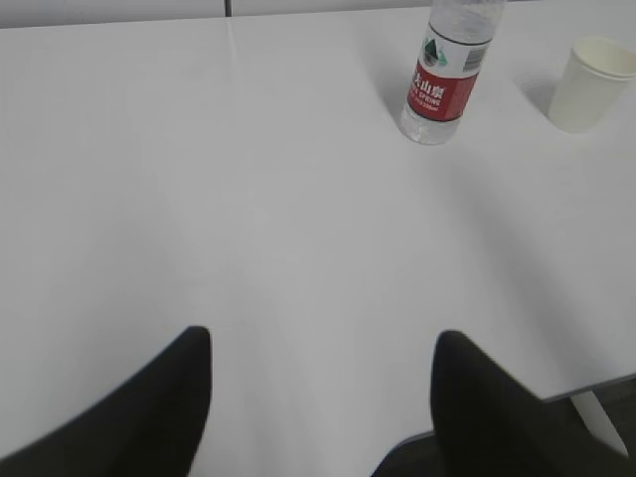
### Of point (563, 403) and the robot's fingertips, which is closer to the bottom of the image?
Point (563, 403).

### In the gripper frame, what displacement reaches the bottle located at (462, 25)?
12.2 centimetres to the right, 7.9 centimetres up, 36.4 centimetres forward.

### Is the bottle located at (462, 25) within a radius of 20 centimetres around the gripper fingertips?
Nope.

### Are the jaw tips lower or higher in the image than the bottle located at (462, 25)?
Lower.

